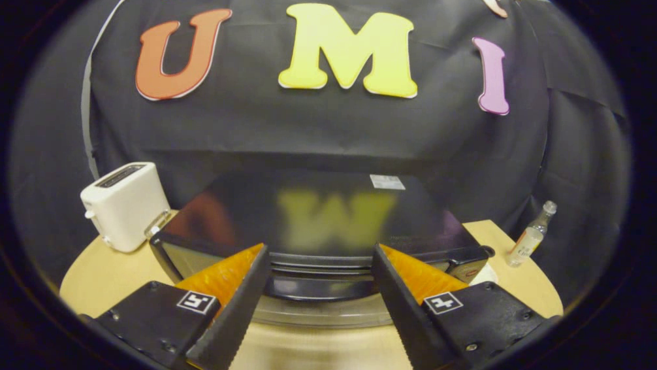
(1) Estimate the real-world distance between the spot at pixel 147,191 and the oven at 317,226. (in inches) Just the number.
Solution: 16.9
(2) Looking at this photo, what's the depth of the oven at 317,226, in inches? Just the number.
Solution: 8.0
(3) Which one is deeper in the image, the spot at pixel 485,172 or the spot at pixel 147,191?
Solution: spot at pixel 485,172
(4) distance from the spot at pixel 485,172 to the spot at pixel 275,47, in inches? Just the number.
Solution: 30.8
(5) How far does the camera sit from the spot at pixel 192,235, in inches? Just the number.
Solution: 6.4
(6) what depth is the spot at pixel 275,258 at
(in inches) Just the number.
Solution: 6.1
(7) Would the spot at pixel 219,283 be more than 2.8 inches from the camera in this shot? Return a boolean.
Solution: True
